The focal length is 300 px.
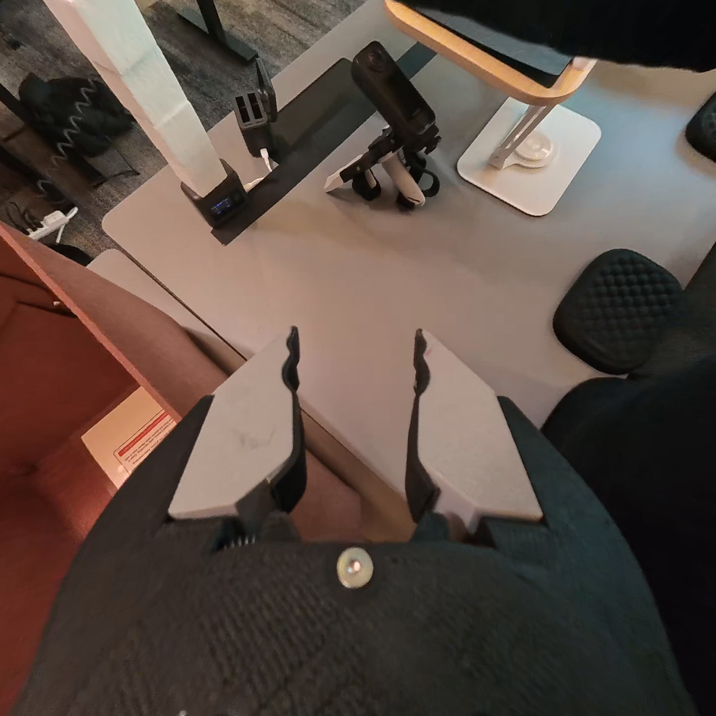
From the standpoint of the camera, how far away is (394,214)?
0.477m

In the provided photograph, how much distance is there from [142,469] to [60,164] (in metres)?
2.199

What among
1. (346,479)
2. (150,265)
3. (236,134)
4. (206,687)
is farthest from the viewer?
(236,134)

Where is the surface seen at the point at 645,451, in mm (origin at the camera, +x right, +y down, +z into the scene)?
(238, 77, 248)

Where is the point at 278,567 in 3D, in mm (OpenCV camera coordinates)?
(-13, 35, 50)

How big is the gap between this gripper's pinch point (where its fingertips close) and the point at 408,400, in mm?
273

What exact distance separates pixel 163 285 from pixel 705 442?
0.645 metres

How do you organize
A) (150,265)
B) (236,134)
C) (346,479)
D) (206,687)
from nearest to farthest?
1. (206,687)
2. (346,479)
3. (150,265)
4. (236,134)

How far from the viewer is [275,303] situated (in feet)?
1.453

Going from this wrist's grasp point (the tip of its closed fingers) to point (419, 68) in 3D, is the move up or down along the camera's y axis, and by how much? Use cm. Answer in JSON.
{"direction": "up", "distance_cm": 51.6}

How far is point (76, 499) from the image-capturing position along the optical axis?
41.0 centimetres

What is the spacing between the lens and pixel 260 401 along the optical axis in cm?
8.9

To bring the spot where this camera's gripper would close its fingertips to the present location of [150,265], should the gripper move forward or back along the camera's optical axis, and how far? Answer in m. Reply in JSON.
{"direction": "forward", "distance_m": 0.307}

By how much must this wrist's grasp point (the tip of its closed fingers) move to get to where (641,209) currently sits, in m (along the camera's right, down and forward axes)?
(0.449, -0.220, 0.322)

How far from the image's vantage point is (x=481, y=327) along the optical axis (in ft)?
1.412

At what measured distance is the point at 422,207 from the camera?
0.480 metres

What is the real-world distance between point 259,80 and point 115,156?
1.557 m

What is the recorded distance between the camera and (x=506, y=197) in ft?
1.570

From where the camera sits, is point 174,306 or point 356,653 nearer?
point 356,653

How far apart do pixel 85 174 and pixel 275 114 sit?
5.207 feet

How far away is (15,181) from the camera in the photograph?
1441 mm

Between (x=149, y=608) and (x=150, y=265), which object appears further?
(x=150, y=265)

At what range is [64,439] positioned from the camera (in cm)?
42.8

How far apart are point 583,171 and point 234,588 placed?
68.3 centimetres

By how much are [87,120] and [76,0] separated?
1666mm

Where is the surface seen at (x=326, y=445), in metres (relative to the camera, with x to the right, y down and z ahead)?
(-0.042, 0.118, 0.406)
